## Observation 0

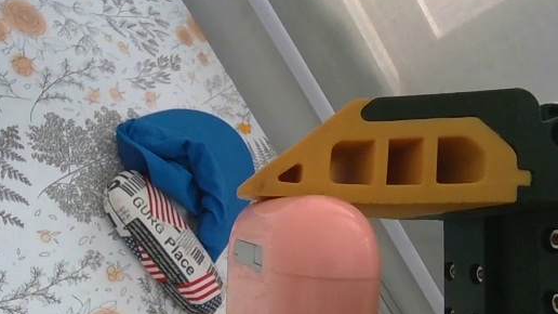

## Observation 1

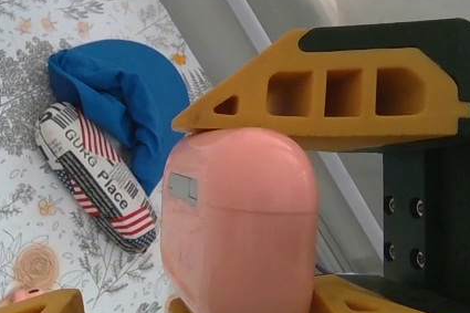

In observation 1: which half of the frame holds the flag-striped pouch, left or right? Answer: left
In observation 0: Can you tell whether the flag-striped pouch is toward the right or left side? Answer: left
